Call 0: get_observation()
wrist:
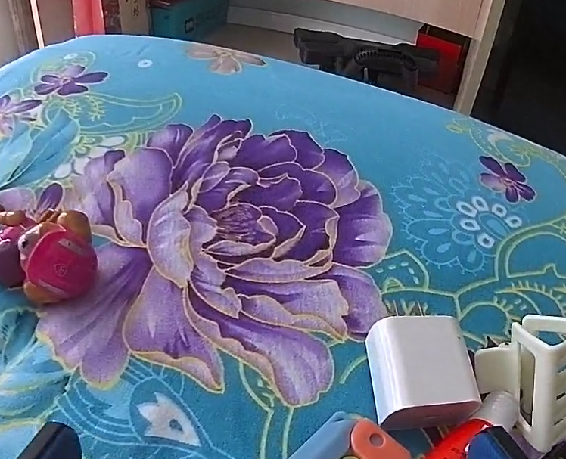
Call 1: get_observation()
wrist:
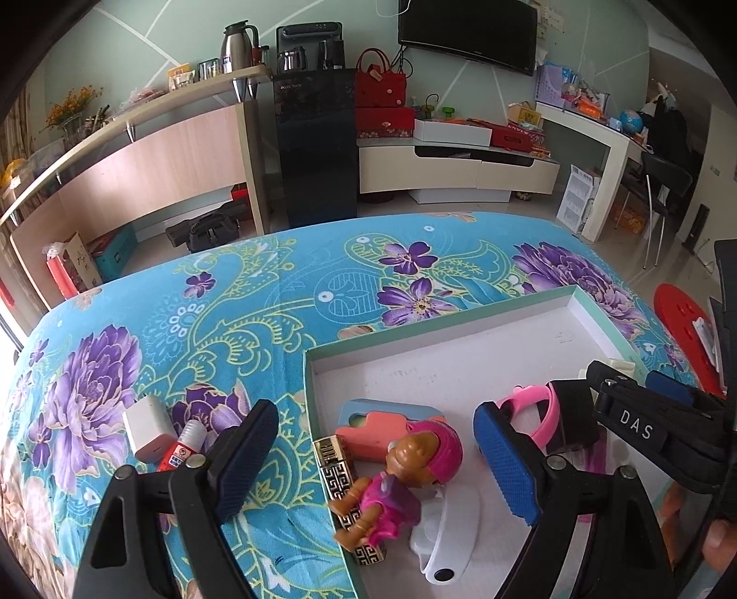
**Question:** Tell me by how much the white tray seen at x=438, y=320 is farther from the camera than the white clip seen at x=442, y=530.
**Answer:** 0.119 meters

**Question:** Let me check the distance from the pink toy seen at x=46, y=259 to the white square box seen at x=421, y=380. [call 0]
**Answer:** 0.170 meters

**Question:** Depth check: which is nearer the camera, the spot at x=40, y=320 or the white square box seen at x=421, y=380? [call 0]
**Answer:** the white square box seen at x=421, y=380

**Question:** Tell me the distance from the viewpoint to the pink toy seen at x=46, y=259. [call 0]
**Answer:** 0.191 meters

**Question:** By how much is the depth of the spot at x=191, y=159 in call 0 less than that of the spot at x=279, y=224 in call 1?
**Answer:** 0.921 meters

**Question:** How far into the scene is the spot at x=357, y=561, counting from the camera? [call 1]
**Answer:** 0.116 meters

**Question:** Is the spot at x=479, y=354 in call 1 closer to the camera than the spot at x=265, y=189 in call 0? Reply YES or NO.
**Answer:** YES

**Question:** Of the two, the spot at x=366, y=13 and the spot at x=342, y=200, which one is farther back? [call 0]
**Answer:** the spot at x=366, y=13

